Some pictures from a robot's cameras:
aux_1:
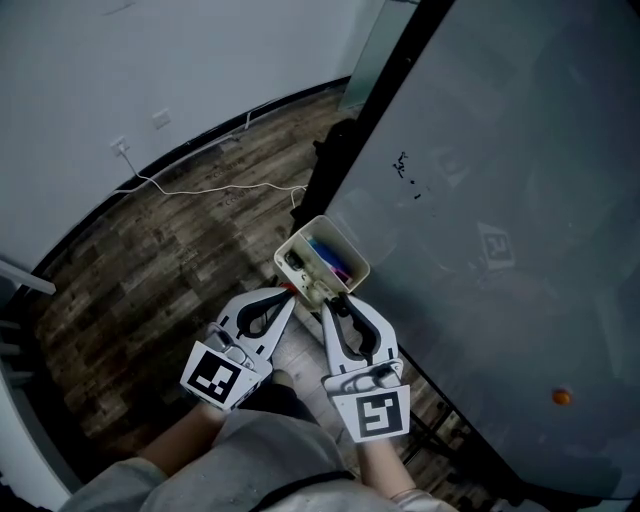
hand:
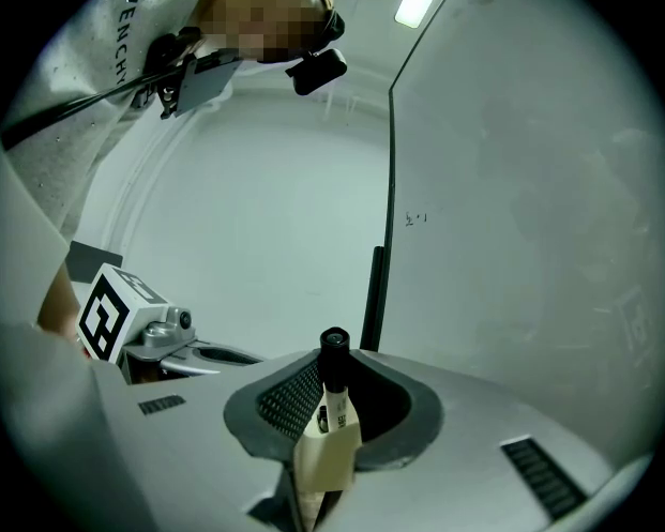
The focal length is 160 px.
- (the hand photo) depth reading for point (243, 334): 1.164 m
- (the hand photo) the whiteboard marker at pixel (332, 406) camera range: 0.099 m
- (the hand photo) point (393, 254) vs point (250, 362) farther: Point (393, 254)
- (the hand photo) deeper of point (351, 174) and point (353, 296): Point (351, 174)
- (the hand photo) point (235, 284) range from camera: 1.214 m
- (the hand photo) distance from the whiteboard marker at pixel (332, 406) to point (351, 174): 1.857 m
